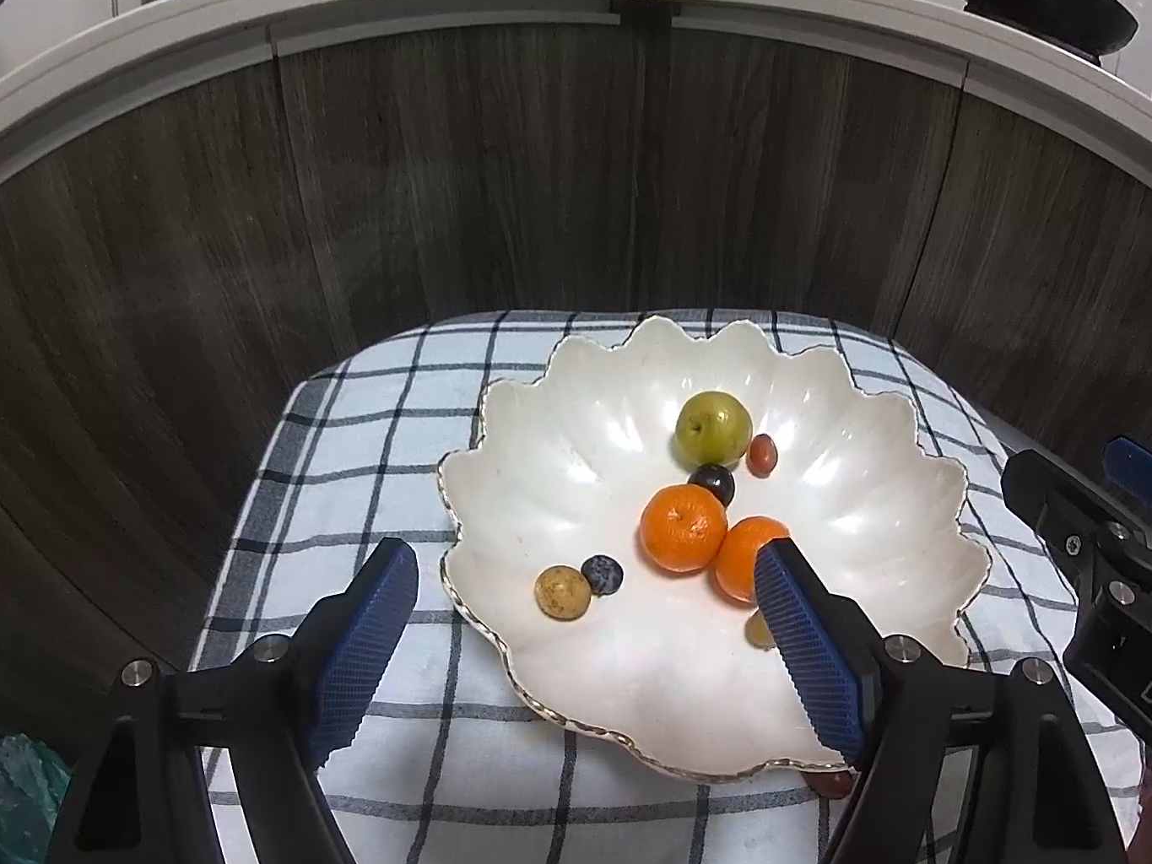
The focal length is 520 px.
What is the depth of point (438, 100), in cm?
41.0
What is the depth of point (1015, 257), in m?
0.352
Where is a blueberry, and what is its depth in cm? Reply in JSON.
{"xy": [603, 573], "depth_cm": 25.6}
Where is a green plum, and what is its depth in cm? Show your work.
Pixel: (711, 424)
Edge pixels: (675, 429), (752, 429)
Span in the image = 752 − 675 = 77 px
Actual span ≈ 4.8 cm
Depth = focal length × actual span ÷ span in the image = 520 × 4.8 ÷ 77 = 32.4 cm
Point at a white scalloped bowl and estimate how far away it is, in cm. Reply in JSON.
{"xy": [659, 672], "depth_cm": 22.6}
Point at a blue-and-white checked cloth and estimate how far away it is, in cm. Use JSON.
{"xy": [476, 813], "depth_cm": 17.4}
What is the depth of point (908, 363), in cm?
41.6
